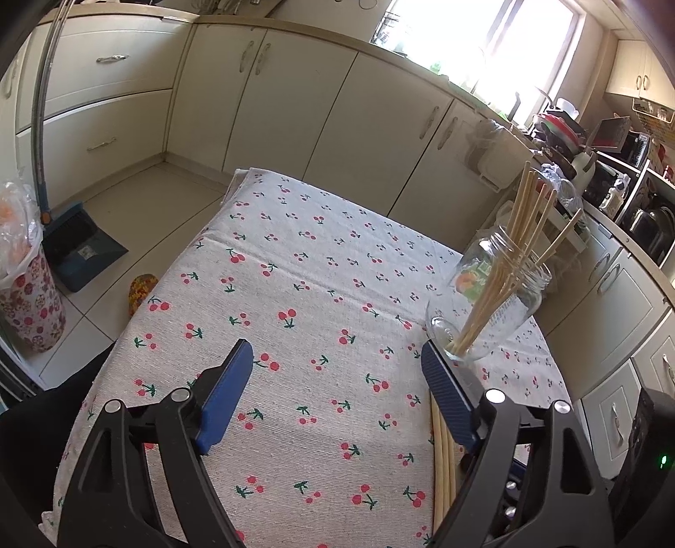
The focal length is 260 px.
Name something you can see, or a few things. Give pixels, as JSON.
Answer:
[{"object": "blue dustpan", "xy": [80, 249]}, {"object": "plastic liner", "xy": [25, 287]}]

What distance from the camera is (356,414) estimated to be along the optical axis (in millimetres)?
147

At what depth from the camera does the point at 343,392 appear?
15.7cm

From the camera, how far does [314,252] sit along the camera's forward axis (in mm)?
253

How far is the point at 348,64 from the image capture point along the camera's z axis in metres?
0.69

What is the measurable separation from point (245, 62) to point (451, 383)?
3.718 ft

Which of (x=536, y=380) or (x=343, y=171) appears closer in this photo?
(x=536, y=380)

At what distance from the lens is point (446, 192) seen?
0.90 m

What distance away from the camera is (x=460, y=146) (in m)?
0.78

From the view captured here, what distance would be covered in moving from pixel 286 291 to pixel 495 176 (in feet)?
2.77

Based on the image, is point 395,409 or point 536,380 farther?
point 536,380

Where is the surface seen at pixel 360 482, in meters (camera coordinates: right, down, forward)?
(0.014, 0.119, 0.112)

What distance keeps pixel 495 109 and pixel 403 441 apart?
5.536 ft

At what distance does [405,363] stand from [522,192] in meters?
0.19

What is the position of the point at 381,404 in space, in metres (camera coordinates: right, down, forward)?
(0.031, 0.089, 0.160)

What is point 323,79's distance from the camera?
28.94 inches

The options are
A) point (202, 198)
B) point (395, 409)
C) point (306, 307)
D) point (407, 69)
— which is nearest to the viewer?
point (395, 409)

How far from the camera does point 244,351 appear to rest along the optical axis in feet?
0.34
